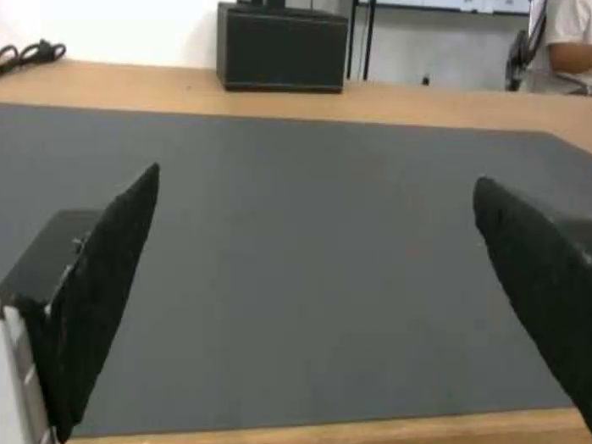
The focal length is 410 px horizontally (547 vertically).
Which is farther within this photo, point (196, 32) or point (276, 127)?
point (196, 32)

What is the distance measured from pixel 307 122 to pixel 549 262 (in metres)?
0.446

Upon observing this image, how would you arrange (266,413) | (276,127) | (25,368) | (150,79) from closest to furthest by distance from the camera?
(25,368), (266,413), (276,127), (150,79)

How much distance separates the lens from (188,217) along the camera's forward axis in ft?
1.012

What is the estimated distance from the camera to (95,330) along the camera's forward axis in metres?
0.095

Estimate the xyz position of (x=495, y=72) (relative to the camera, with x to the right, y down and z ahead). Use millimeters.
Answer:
(1570, -889, 3241)

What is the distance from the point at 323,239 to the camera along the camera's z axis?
1.016 ft

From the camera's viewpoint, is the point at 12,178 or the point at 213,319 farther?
the point at 12,178

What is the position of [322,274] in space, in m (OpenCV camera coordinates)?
(0.017, 0.025, 0.272)

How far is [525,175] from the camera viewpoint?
453 millimetres

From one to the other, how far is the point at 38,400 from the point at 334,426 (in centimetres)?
13.5

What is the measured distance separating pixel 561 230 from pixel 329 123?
0.456m

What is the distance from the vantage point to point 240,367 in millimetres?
206

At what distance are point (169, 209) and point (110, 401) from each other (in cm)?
14.8

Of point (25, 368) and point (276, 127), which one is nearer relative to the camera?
point (25, 368)

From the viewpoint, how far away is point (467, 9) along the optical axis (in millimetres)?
2856

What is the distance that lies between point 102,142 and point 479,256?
354mm

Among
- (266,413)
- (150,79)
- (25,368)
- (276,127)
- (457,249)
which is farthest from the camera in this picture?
(150,79)

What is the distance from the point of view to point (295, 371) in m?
0.208

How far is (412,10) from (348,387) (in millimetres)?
3154

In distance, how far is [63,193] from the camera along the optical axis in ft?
1.037

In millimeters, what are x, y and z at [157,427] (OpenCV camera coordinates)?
(-60, 66, 178)

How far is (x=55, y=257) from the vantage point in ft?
0.286
